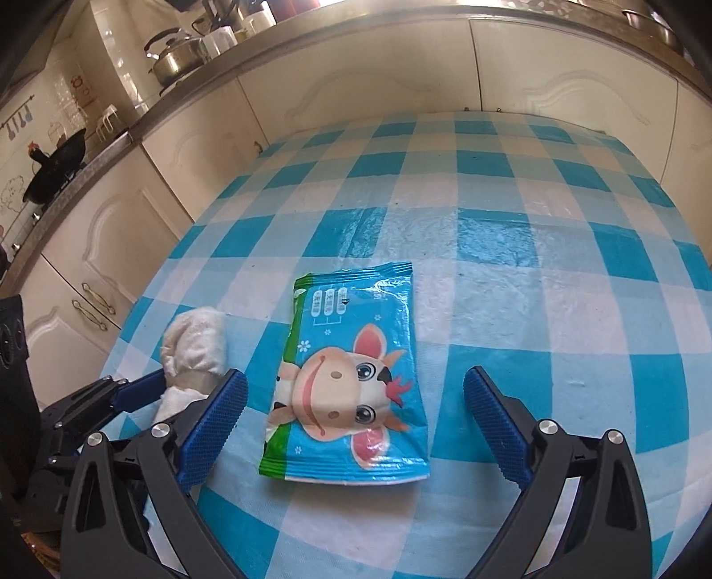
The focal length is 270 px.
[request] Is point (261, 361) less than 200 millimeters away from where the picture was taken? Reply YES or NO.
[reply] YES
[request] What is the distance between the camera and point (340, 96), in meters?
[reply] around 0.368 meters
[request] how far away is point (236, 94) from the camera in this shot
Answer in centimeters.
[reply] around 38.2 centimeters
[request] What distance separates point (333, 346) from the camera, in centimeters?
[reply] around 13.4 centimeters
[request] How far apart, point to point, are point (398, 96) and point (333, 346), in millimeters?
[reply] around 407 millimeters
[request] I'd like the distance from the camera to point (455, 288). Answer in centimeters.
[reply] around 15.1 centimeters
